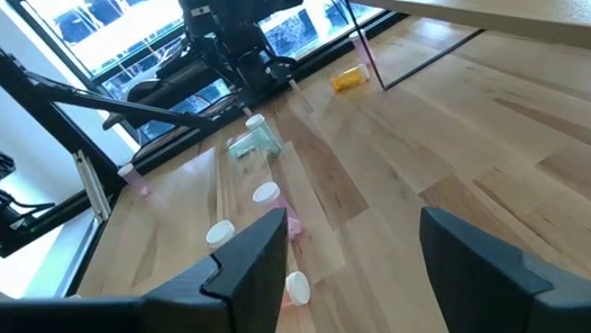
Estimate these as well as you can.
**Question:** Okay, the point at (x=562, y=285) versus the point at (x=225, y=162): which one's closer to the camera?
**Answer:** point at (x=562, y=285)

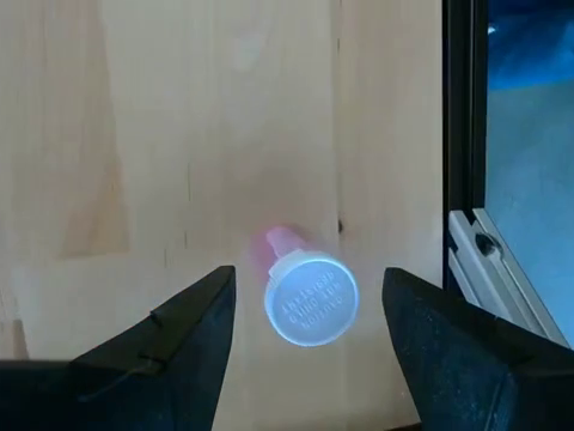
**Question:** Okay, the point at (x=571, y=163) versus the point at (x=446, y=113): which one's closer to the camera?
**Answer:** point at (x=446, y=113)

